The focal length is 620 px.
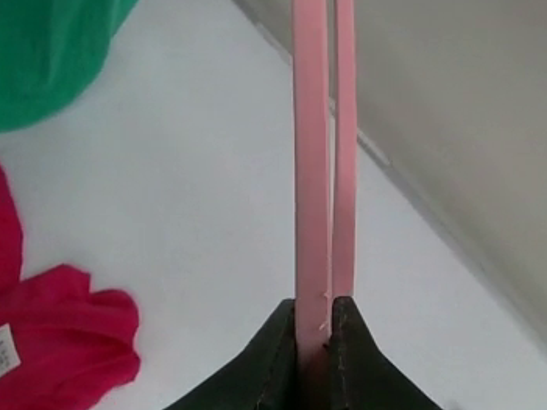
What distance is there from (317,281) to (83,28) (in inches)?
19.42

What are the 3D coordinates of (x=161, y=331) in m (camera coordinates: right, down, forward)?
(-0.099, 0.114, 0.562)

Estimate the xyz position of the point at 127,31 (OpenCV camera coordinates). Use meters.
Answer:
(-0.156, -0.186, 0.694)

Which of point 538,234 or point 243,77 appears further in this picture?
point 243,77

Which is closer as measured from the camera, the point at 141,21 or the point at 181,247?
the point at 181,247

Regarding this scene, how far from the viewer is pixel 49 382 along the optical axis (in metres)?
0.459

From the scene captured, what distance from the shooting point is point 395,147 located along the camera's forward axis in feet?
2.486

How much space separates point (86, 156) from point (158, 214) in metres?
0.086

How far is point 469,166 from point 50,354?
475mm

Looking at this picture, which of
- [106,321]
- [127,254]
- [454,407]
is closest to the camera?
[106,321]

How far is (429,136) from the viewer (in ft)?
2.336

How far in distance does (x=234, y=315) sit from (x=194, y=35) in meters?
0.332

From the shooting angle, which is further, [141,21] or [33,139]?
[141,21]

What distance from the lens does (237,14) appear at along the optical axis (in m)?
0.765

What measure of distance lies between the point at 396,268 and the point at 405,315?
2.16 inches

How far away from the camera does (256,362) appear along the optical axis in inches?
4.00

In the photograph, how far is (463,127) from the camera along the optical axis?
0.671m

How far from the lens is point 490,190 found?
68.9 centimetres

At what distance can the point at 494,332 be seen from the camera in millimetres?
693

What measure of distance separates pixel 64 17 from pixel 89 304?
243mm

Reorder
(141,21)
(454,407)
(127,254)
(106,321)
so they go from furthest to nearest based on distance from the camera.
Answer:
(141,21) > (454,407) > (127,254) > (106,321)

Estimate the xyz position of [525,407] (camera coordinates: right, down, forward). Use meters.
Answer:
(0.286, 0.230, 0.663)

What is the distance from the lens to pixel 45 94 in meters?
0.597
